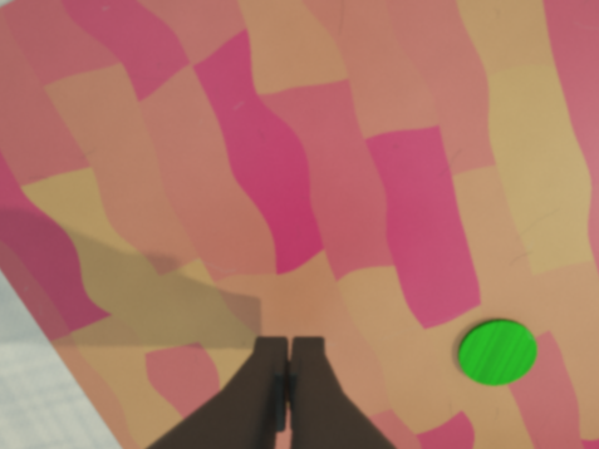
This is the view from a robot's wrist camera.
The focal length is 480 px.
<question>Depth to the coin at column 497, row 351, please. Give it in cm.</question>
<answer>About 15.8 cm</answer>
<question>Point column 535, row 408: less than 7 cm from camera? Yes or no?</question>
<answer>No</answer>
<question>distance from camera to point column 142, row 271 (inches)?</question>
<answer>About 6.1 in</answer>
